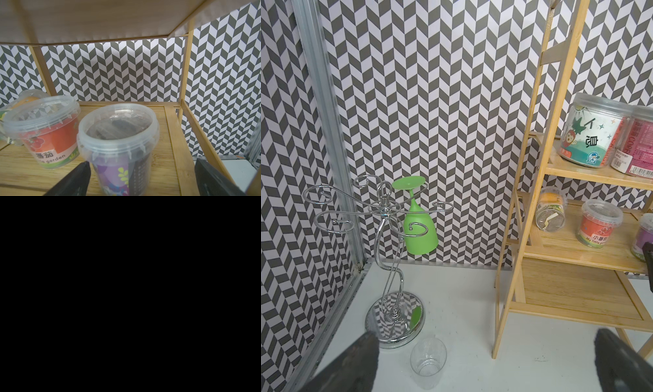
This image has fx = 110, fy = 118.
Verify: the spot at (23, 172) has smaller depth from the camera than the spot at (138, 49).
yes

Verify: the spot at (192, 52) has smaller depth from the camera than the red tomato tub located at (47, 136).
no

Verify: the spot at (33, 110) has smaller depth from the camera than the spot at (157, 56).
yes

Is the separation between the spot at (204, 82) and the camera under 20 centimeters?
no

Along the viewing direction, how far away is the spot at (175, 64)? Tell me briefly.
About 36.5 centimeters from the camera.

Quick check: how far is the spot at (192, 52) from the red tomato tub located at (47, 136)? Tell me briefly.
Somewhere around 40.7 centimeters.

